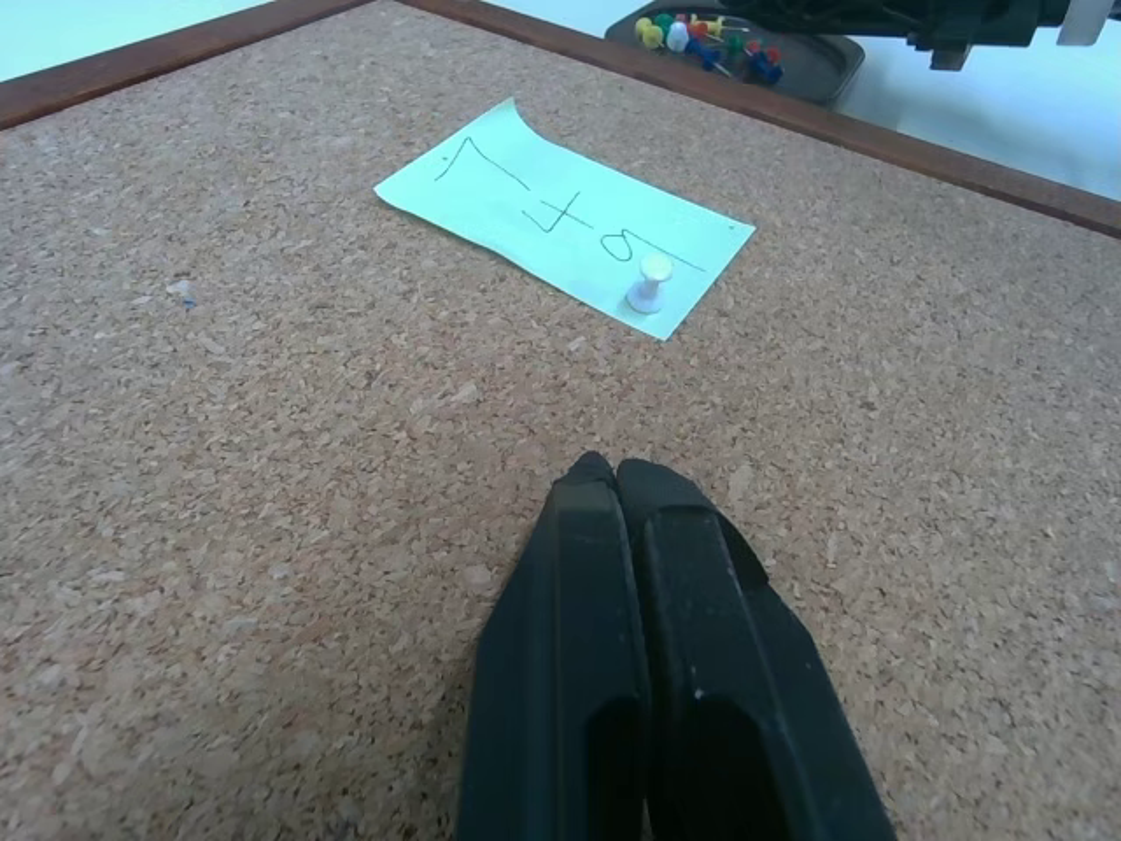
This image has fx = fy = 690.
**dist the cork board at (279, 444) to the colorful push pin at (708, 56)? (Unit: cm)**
21.6

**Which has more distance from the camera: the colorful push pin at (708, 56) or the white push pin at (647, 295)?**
colorful push pin

